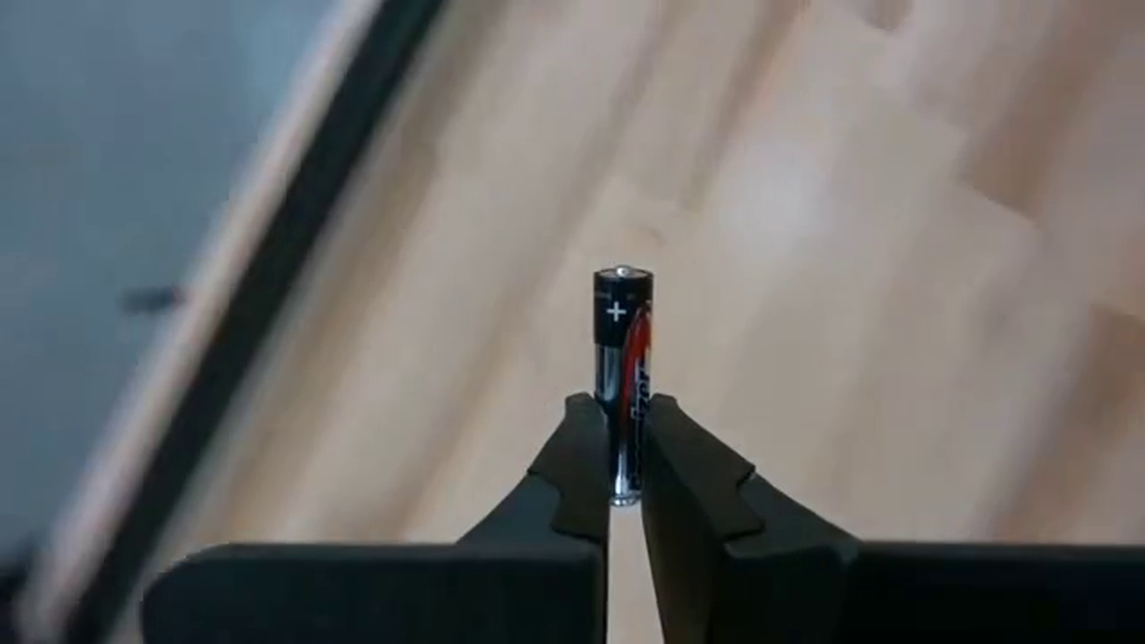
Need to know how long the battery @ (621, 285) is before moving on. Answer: approximately 4.0cm
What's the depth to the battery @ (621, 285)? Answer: approximately 9.3cm
